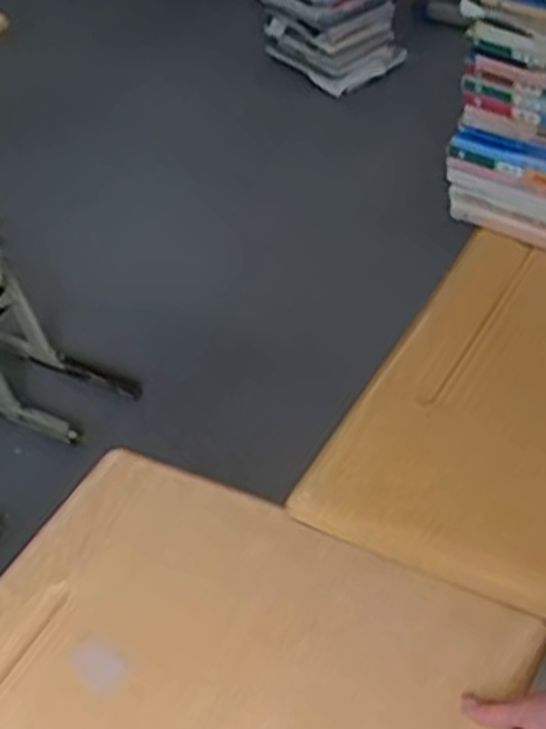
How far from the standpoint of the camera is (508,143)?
879mm

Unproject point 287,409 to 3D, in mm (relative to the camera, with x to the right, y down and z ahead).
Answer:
(30, 96, 1939)

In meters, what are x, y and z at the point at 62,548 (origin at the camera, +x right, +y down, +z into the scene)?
(-0.165, 0.147, 0.753)

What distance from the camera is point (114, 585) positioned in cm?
71.5

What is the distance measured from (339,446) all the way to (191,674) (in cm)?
22.0

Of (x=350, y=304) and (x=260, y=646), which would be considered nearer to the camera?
(x=260, y=646)

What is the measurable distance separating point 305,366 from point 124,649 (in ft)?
4.033

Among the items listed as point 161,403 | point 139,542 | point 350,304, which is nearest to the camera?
point 139,542

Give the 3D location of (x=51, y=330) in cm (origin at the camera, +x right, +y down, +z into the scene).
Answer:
(-43.8, -5.6, 199.8)

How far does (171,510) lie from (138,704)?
0.163m

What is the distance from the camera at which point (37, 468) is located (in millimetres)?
1869

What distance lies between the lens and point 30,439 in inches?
74.21

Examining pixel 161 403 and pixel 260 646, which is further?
pixel 161 403

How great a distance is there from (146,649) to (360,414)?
25.7 centimetres

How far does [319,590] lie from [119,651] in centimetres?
15.0

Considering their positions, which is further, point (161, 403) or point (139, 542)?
point (161, 403)

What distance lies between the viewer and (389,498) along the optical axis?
2.369ft

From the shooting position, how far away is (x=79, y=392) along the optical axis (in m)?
1.987

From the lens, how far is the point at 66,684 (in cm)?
66.9

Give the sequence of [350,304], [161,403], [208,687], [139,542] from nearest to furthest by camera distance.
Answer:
[208,687], [139,542], [350,304], [161,403]

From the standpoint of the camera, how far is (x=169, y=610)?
2.261ft

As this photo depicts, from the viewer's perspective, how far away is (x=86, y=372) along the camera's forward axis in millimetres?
2000

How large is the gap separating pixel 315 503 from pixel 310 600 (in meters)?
0.088
